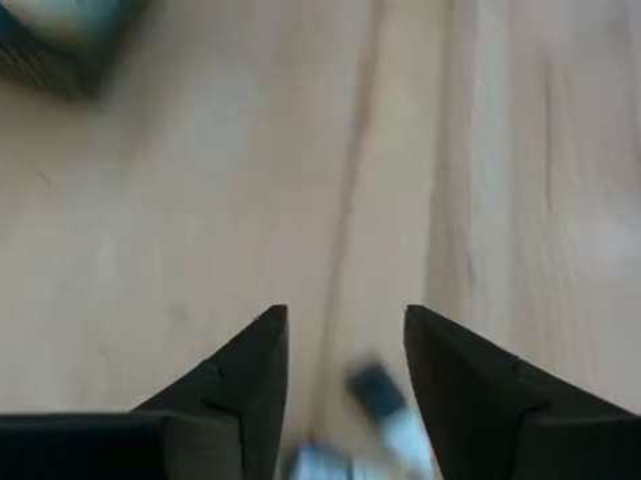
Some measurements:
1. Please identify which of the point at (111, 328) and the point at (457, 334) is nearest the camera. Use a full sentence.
Measured from the camera, the closer of the point at (111, 328) and the point at (457, 334) is the point at (457, 334).
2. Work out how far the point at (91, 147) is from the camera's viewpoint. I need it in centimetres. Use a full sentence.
The range from the camera to the point at (91, 147) is 20.1 cm.
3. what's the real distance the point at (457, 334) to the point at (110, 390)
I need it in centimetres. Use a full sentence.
The real-world distance between the point at (457, 334) and the point at (110, 390) is approximately 14.6 cm.
